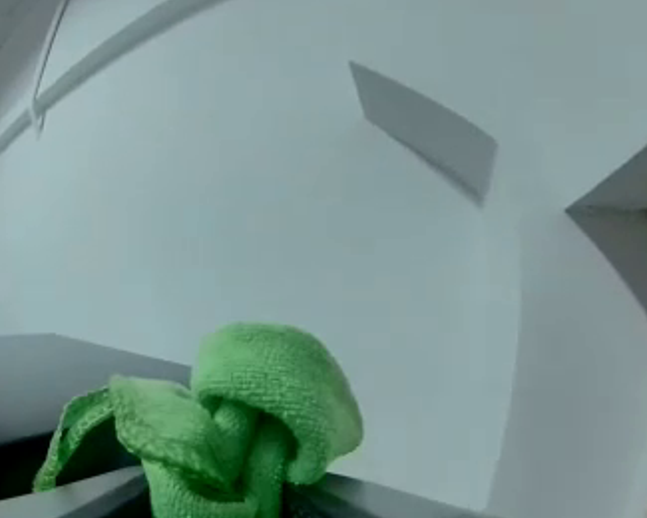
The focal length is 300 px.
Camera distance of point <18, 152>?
Approx. 93.7cm.
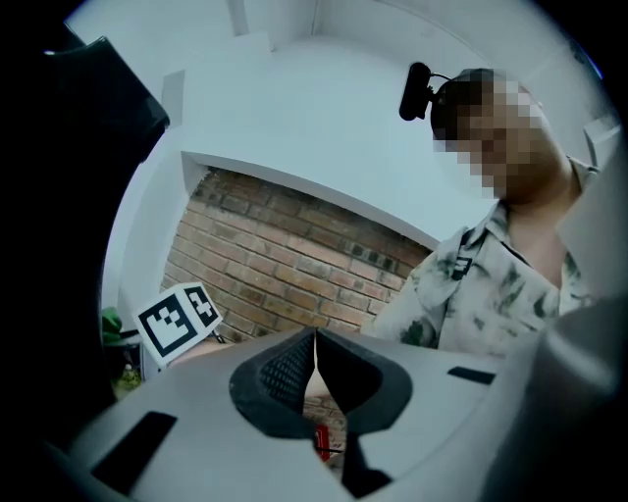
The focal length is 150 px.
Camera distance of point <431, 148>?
Approx. 44.3cm.
